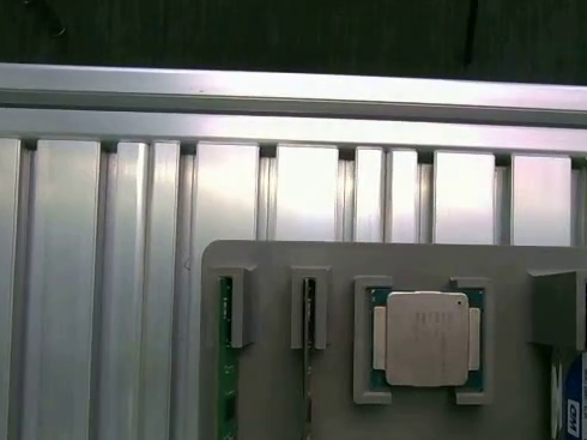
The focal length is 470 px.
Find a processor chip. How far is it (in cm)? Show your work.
Pixel: (423, 339)
Endpoints: (427, 291), (427, 386)
Apparent size = 386 - 291 = 95 px
Actual size ~ 4.3 cm
Depth = focal length * actual size / apparent size = 470 * 4.3 / 95 = 21.3 cm
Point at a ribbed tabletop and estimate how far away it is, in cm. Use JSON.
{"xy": [62, 333], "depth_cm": 22.7}
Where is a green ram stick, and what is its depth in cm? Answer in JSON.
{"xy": [227, 405], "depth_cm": 21.0}
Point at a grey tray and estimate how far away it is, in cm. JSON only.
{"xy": [504, 405], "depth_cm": 22.8}
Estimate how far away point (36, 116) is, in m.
0.232
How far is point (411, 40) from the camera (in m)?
1.096
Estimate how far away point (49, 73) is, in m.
0.232
